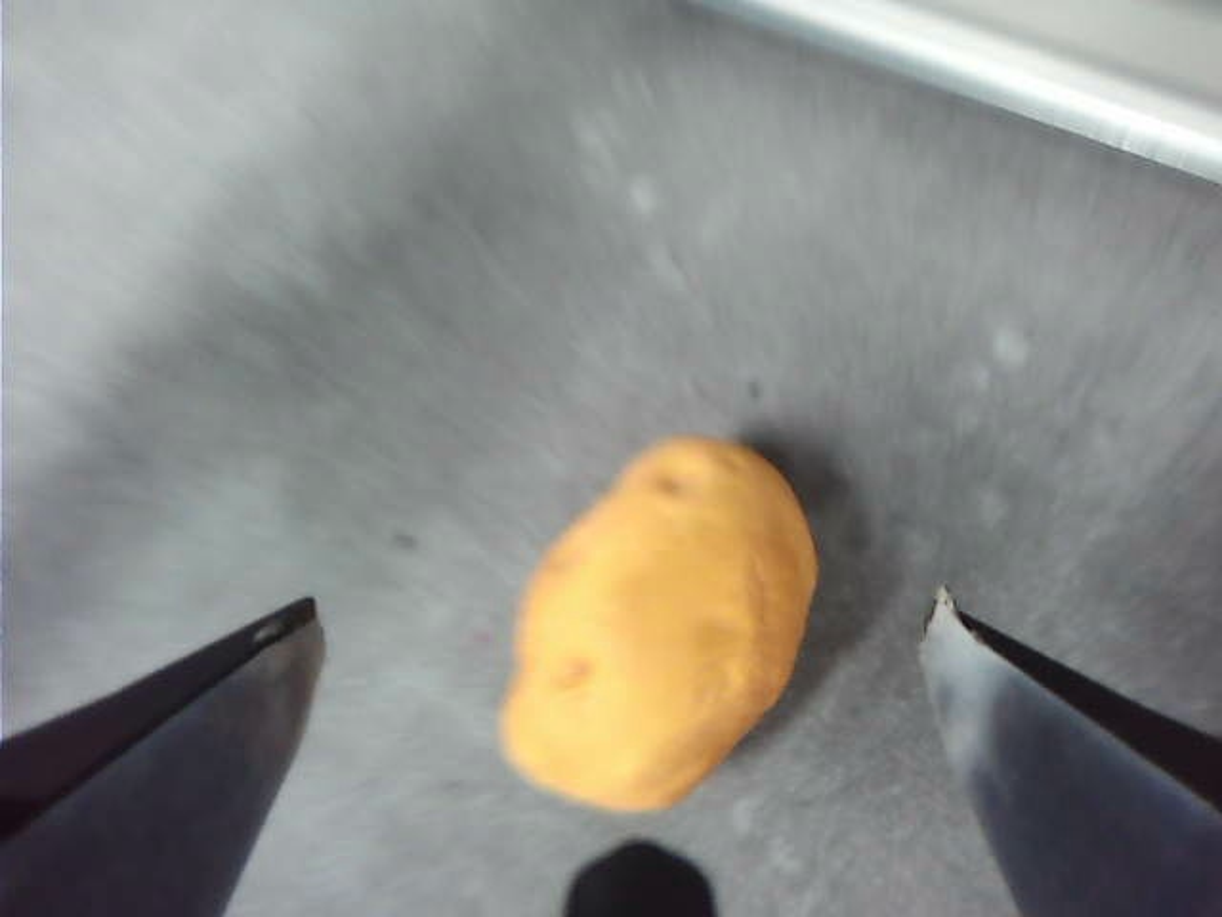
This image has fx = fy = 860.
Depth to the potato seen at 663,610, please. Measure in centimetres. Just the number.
18.8

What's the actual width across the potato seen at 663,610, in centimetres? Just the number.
6.4

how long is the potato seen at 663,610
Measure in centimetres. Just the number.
9.1

